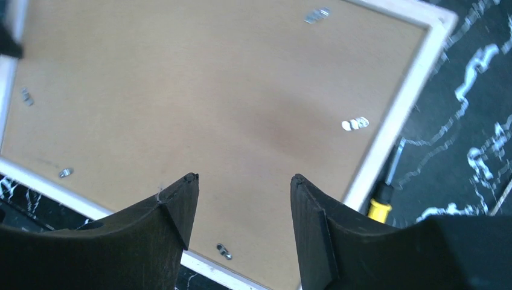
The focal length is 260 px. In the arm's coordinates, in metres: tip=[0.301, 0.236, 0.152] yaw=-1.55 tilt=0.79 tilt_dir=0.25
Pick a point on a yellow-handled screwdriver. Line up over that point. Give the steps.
Yellow-handled screwdriver: pixel (381, 208)
Where the gripper would land: (274, 151)
Error right in the image ≈ 0.108 m
Error up in the image ≈ -0.055 m
Image right, in the arm's axes = (cos(yaw), sin(yaw)) = (cos(-1.55), sin(-1.55)) = (0.021, -1.000)
Image up, in the arm's axes = (-sin(yaw), cos(yaw)) = (1.000, 0.021)
Move = error right × image right + error up × image up = 0.108 × (0.021, -1.000) + (-0.055) × (1.000, 0.021) = (-0.053, -0.109) m
New position = tip + move = (0.301, 0.236) + (-0.053, -0.109) = (0.248, 0.127) m
Length of the move = √((-0.053)² + (-0.109)²) = 0.121 m
Lined up before the move (within 0.02 m)? 0.121 ≥ 0.02, so no
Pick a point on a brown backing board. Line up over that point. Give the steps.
Brown backing board: pixel (208, 87)
Where the gripper would land: (274, 151)
Error right in the image ≈ -0.069 m
Error up in the image ≈ 0.066 m
Image right, in the arm's axes = (cos(yaw), sin(yaw)) = (cos(-1.55), sin(-1.55)) = (0.021, -1.000)
Image up, in the arm's axes = (-sin(yaw), cos(yaw)) = (1.000, 0.021)
Move = error right × image right + error up × image up = -0.069 × (0.021, -1.000) + 0.066 × (1.000, 0.021) = (0.065, 0.070) m
New position = tip + move = (0.301, 0.236) + (0.065, 0.070) = (0.366, 0.306) m
Length of the move = √(0.065² + 0.070²) = 0.096 m
Lined up before the move (within 0.02 m)? 0.096 ≥ 0.02, so no
